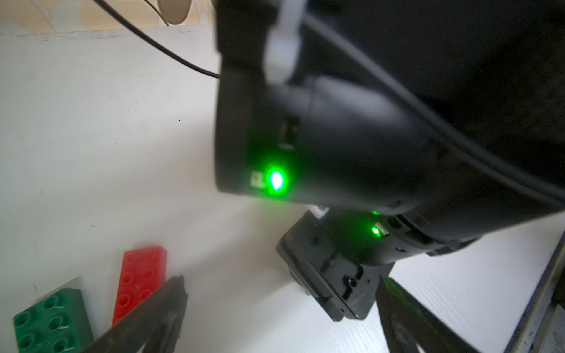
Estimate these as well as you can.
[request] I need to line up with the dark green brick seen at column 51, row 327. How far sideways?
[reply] Left 0.176 m.
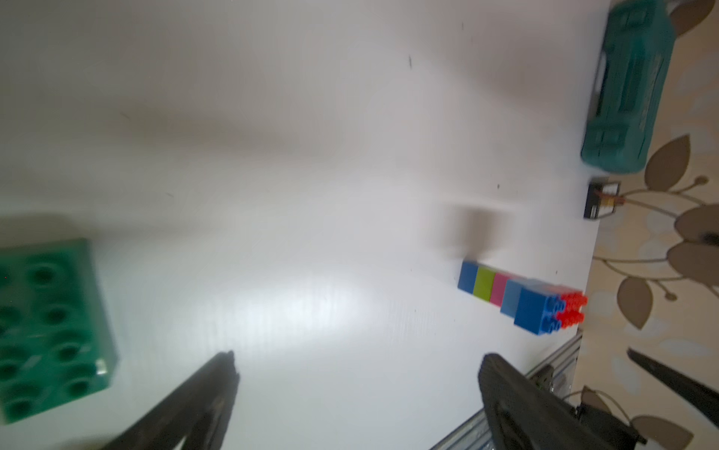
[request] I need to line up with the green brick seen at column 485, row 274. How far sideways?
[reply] Right 0.136 m.
